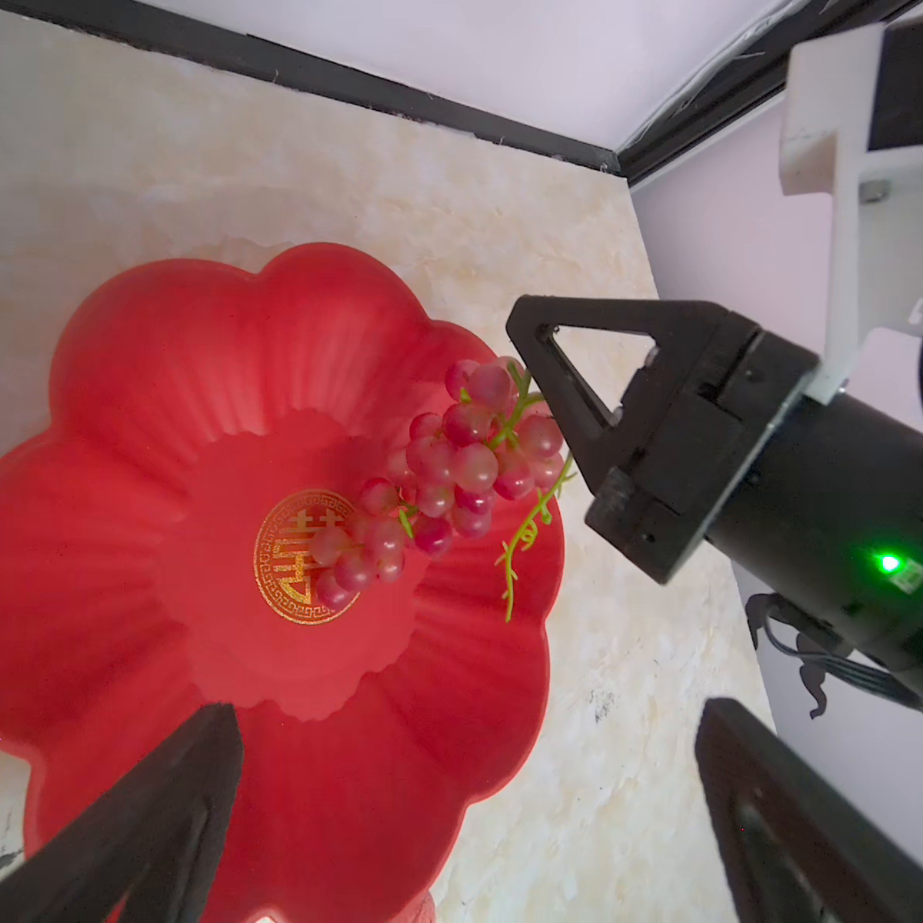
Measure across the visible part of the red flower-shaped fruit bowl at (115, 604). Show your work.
Real size ≈ 23.2 cm
Opposite edges: (22, 445), (525, 756)
Size in the image = √((525 − 22)² + (756 − 445)²) = 591 px
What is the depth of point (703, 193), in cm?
56.8
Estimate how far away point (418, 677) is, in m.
0.264
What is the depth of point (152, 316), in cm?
17.6
